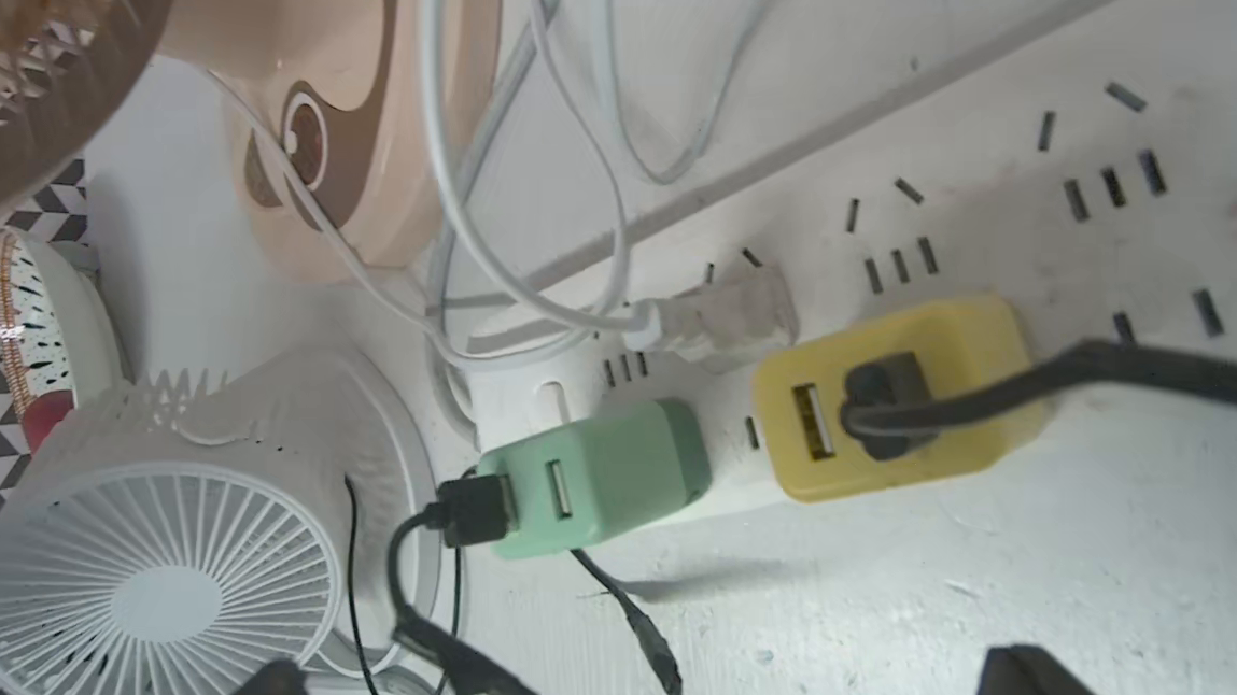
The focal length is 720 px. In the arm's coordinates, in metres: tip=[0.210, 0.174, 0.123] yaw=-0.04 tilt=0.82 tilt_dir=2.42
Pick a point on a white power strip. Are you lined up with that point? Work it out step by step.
White power strip: at (1134, 182)
Spot straight below the gripper: (864, 480)
Error right in the picture ≈ 0.053 m
Error up in the picture ≈ 0.066 m
Picture right, in the arm's axes = (cos(yaw), sin(yaw)) = (cos(-0.04), sin(-0.04)) = (0.999, -0.040)
Picture up, in the arm's axes = (-sin(yaw), cos(yaw)) = (0.040, 0.999)
Move = error right × picture right + error up × picture up = 0.053 × (0.999, -0.040) + 0.066 × (0.040, 0.999) = (0.056, 0.064) m
Goal = tip + move = (0.210, 0.174) + (0.056, 0.064) = (0.266, 0.238) m
Length of the move = √(0.056² + 0.064²) = 0.085 m
Lined up (within 0.02 m)? 0.085 ≥ 0.02, so no
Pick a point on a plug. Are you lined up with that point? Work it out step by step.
Plug: at (932, 353)
Spot straight below the gripper: (864, 480)
Error right in the picture ≈ 0.025 m
Error up in the picture ≈ 0.035 m
Picture right, in the arm's axes = (cos(yaw), sin(yaw)) = (cos(-0.04), sin(-0.04)) = (0.999, -0.040)
Picture up, in the arm's axes = (-sin(yaw), cos(yaw)) = (0.040, 0.999)
Move = error right × picture right + error up × picture up = 0.025 × (0.999, -0.040) + 0.035 × (0.040, 0.999) = (0.026, 0.034) m
Goal = tip + move = (0.210, 0.174) + (0.026, 0.034) = (0.236, 0.208) m
Length of the move = √(0.026² + 0.034²) = 0.043 m
Lined up (within 0.02 m)? 0.043 ≥ 0.02, so no
